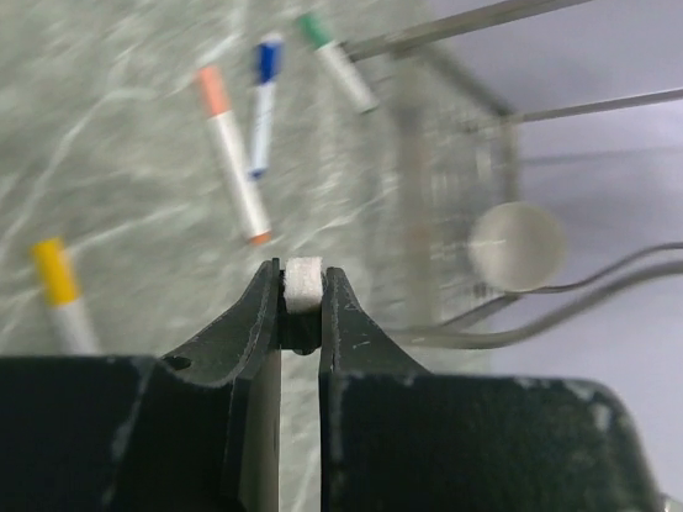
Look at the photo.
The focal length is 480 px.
If the column index for the yellow cap seen at (x=49, y=256) were accidentally copied from the blue-marked pen seen at (x=271, y=46), would it be too small or too large, with columns numbered left to right?
too large
In which direction, leftward or rightward from the camera, would a sideways sweep of the yellow cap seen at (x=49, y=256) bring it into contact with the green cap seen at (x=310, y=24)?
rightward
A robot reported the green cap seen at (x=310, y=24) as the more distant object compared with the yellow cap seen at (x=49, y=256). Was that report accurate?
yes
A helper must lay a rope straight from the camera to one object. Which requires the longest rope, the green cap seen at (x=310, y=24) or the yellow cap seen at (x=49, y=256)?
the green cap
